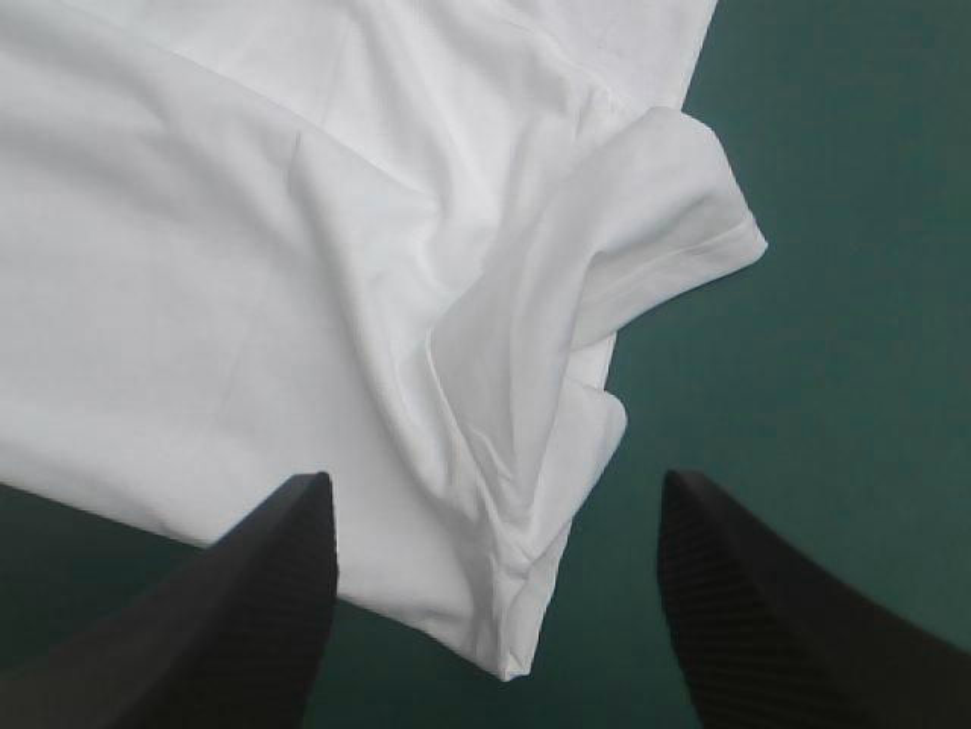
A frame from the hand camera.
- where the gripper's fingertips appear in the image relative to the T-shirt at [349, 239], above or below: Below.
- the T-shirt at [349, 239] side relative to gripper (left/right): Left.
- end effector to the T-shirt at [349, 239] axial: 194 mm.
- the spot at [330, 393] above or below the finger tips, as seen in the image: Above.
